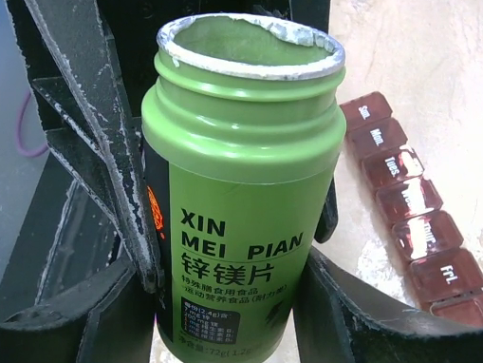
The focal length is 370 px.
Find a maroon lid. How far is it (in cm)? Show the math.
Position in the image: (431, 233)
Endpoints: (421, 216), (433, 253)
Apparent size = sqrt((433 - 421)**2 + (253 - 216)**2) = 39 px
Actual size ~ 2.6 cm
Distance = focal length * actual size / apparent size = 370 * 2.6 / 39 = 24.7 cm
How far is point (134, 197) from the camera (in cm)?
9.6
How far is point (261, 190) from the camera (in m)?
0.078
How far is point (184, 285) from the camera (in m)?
0.100
